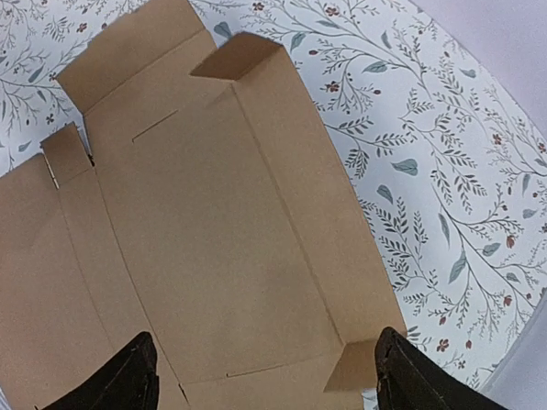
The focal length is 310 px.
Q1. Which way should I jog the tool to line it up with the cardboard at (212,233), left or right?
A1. left

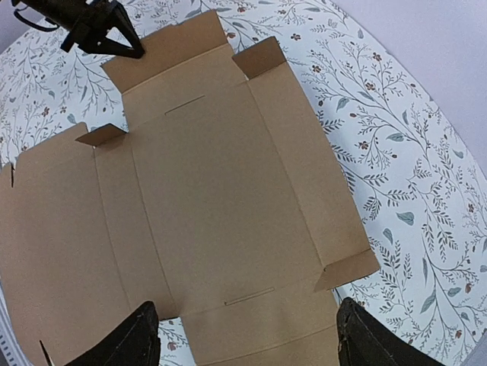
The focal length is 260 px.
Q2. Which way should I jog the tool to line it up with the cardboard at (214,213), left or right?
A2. left

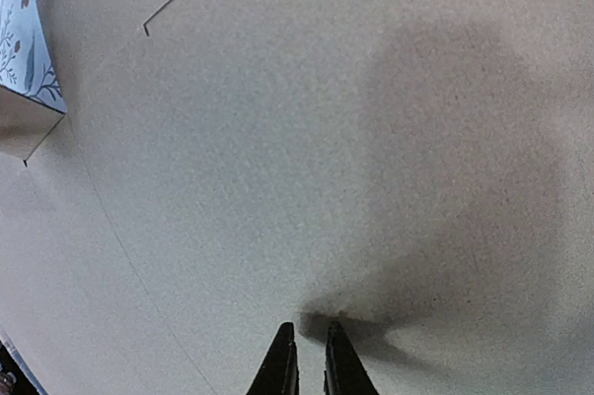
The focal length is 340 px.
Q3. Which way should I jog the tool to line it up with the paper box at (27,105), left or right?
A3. left

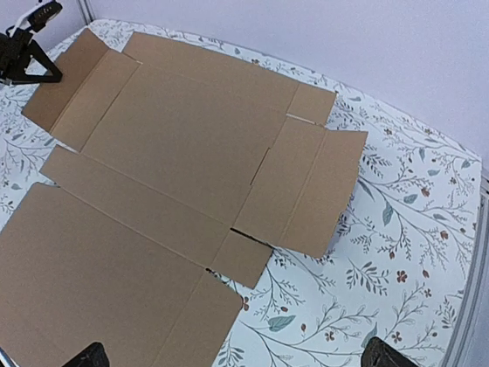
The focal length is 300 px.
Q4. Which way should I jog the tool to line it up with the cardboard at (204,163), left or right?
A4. left

